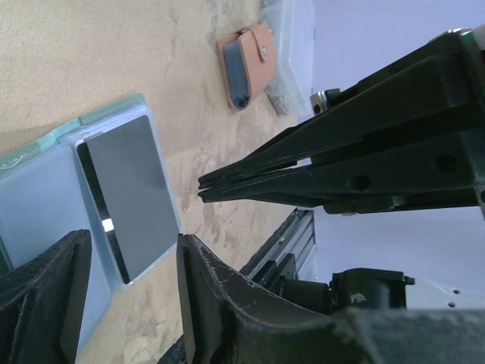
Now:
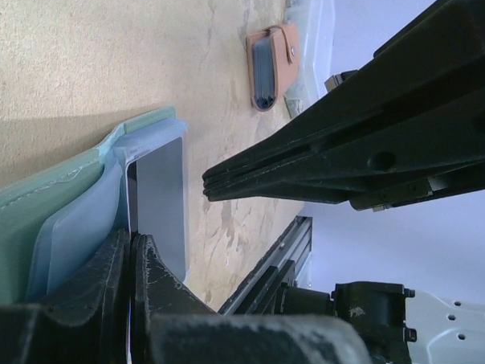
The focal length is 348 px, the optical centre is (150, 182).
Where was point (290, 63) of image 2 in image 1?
[263, 62]
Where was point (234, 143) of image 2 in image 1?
[211, 143]
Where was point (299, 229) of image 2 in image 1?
[300, 222]
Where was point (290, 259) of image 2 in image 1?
[290, 253]
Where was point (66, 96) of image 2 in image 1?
[24, 114]
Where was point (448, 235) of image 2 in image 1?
[450, 217]
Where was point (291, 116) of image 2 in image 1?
[277, 112]
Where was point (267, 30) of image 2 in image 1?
[239, 32]
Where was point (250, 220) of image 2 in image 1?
[238, 216]
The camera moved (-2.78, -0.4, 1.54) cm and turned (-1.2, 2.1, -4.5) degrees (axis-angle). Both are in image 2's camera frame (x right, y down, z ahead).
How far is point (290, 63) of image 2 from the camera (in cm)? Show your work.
In image 1: (263, 62)
Lens distortion: small
Corrected for the turn = (263, 62) rotated by (1.2, -2.1, 4.5) degrees = (259, 64)
Parallax in x = 259 - 290 = -31 px
Pixels from centre = 259 - 150 = 109 px
Depth = (focal length * move right - pixels from centre * move ahead) / parallax = (348 * (-2.78) - 109 * 1.54) / (-31) = (-967.44 - 167.86) / (-31) = -1135.3 / (-31) = 36.6 cm
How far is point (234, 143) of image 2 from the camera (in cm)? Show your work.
In image 1: (211, 143)
Lens distortion: small
Corrected for the turn = (211, 143) rotated by (1.2, -2.1, 4.5) degrees = (201, 140)
Parallax in x = 201 - 234 = -33 px
Pixels from centre = 201 - 150 = 51 px
Depth = (focal length * move right - pixels from centre * move ahead) / parallax = (348 * (-2.78) - 51 * 1.54) / (-33) = (-967.44 - 78.54) / (-33) = -1045.98 / (-33) = 31.7 cm
